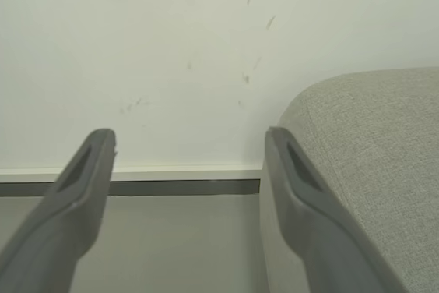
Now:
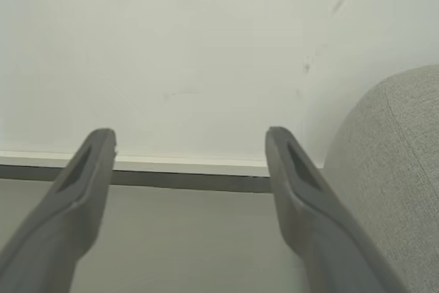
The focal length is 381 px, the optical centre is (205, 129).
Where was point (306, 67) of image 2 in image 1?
[245, 78]
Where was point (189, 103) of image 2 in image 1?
[142, 114]
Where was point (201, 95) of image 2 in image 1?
[152, 107]
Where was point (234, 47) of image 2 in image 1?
[180, 62]
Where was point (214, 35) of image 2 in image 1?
[161, 52]
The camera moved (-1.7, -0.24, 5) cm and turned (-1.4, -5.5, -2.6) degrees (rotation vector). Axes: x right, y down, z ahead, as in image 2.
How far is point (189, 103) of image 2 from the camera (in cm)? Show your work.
In image 1: (142, 114)
Lens distortion: small
Without the rotation = (142, 114) rotated by (1.4, 5.5, 2.6) degrees = (180, 103)
Disparity in x = 180 − 189 = -9 px, too small to triangulate
Estimated depth ≈ 59.6 cm
